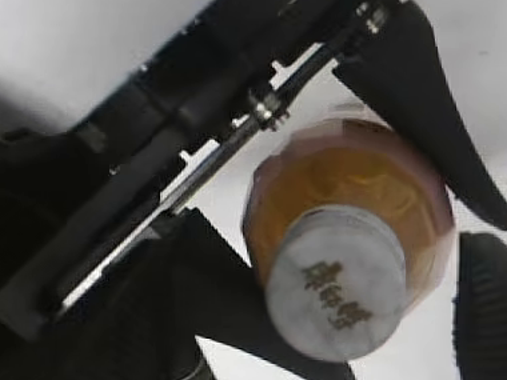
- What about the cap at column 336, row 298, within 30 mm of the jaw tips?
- Yes
